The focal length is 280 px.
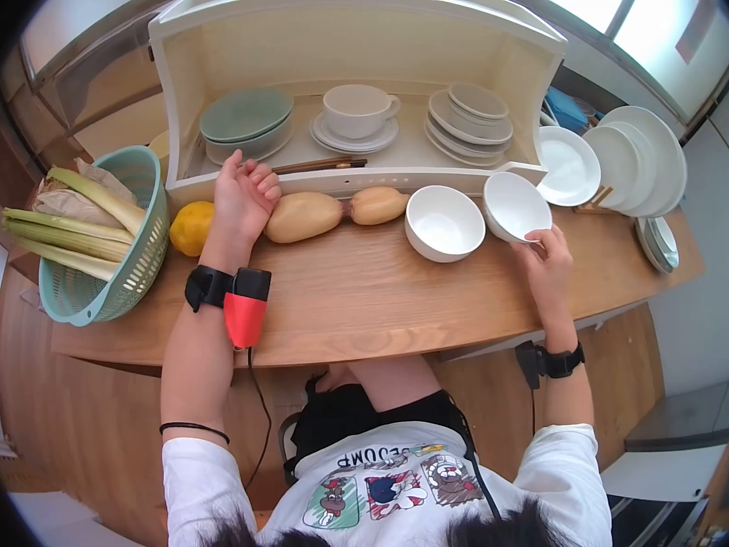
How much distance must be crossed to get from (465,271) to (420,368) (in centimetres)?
24.4

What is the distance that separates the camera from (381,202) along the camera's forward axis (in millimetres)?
349

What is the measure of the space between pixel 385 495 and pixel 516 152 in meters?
0.545

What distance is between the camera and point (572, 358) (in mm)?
274

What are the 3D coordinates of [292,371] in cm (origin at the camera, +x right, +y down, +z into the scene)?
(-26.8, 35.7, 96.7)

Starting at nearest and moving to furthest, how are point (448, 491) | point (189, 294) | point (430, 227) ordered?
point (448, 491), point (189, 294), point (430, 227)

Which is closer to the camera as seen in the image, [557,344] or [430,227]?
[557,344]

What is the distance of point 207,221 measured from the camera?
285mm

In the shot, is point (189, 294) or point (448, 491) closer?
point (448, 491)

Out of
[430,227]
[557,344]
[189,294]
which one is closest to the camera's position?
[189,294]

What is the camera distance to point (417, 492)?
0.654 ft

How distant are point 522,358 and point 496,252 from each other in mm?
158

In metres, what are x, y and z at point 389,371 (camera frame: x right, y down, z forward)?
(0.046, 0.184, 0.502)

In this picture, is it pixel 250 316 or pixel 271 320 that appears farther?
pixel 271 320

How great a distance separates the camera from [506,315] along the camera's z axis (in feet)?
1.104

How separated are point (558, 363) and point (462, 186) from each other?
0.278m

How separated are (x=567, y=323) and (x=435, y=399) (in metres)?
0.504

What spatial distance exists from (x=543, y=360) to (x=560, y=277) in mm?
119

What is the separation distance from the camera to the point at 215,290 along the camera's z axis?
0.257 metres

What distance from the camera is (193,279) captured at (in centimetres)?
24.9

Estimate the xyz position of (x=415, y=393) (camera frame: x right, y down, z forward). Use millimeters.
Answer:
(93, 222, 481)

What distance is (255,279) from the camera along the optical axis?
0.253 metres

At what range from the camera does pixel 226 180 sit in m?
0.264
